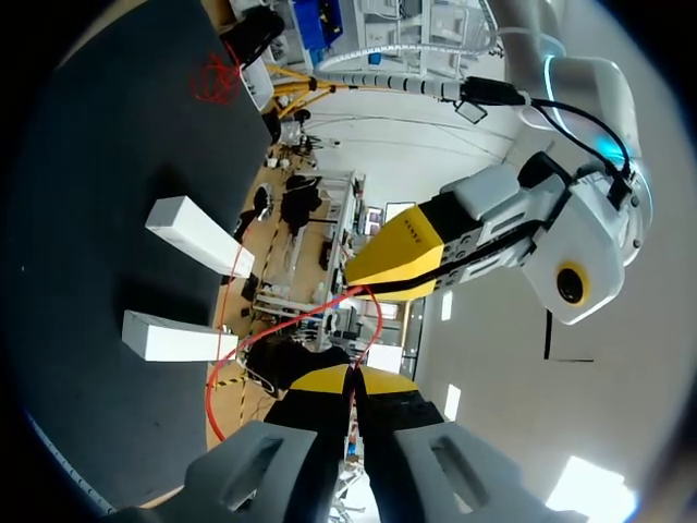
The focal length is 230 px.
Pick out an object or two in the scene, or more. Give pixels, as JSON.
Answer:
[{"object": "red tape", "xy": [279, 326]}]

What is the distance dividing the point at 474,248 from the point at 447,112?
2.599 meters

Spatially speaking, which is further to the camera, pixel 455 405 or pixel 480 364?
pixel 455 405

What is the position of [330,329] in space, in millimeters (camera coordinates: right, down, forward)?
(-205, 542, 1924)

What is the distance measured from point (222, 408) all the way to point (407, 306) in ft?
17.291

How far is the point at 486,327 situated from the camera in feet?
8.601

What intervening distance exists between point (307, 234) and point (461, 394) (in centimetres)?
342.1

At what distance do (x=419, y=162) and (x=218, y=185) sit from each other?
2.938m

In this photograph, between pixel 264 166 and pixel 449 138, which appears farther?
pixel 449 138

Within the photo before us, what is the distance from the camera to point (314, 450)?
0.056 meters

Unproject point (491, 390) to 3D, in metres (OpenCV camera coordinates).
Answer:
(1.600, 1.443, 2.034)

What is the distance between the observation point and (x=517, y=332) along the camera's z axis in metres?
1.836

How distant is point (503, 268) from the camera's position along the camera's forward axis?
2380mm

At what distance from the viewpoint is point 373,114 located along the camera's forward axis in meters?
2.137

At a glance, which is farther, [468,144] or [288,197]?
[468,144]

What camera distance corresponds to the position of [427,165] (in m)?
2.868

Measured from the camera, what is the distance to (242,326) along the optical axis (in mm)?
1881

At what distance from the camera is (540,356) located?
136.1 centimetres
